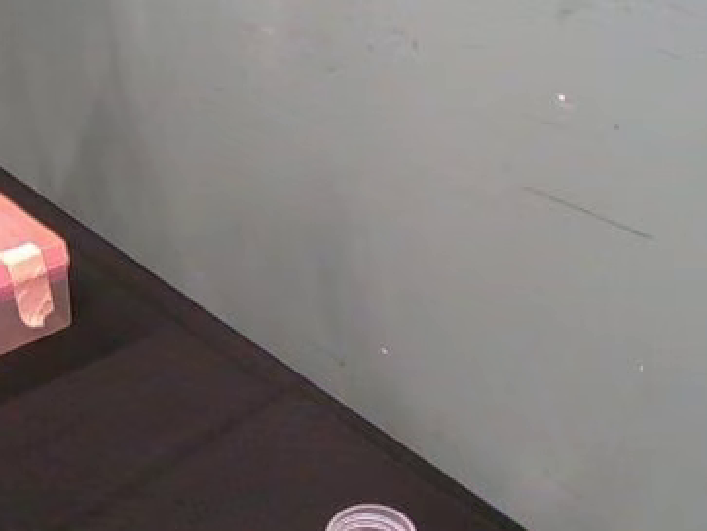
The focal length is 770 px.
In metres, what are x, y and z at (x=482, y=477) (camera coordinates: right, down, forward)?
(0.146, 0.242, 0.863)

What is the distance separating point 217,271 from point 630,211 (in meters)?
0.596

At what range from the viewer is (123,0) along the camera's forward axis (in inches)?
38.01

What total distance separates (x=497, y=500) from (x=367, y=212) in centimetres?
35.7

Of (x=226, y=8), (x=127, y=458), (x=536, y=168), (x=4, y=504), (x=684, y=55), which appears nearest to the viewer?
(x=4, y=504)

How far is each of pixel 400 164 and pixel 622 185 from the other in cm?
22.6

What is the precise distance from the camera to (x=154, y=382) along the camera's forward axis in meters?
0.393

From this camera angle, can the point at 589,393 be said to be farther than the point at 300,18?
No

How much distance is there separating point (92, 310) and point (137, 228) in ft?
2.447

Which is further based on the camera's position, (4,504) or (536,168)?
(536,168)

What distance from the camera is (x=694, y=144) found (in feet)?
1.900

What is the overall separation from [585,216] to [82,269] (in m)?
0.412

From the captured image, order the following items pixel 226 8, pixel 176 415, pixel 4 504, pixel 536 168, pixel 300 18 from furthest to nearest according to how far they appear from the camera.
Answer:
pixel 226 8
pixel 300 18
pixel 536 168
pixel 176 415
pixel 4 504

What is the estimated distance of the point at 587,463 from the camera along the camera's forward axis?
0.754 meters

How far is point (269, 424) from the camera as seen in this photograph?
14.83 inches

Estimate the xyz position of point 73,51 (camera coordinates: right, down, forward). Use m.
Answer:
(-0.396, -0.302, 1.085)

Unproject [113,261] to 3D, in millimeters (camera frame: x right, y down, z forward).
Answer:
(-151, -2, 478)

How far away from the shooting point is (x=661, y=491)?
0.708 meters

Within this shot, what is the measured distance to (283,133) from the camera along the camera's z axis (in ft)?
2.835

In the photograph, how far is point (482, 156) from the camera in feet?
2.314

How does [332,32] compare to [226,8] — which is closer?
[332,32]

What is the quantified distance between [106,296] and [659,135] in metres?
0.420

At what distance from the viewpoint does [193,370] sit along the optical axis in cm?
40.4
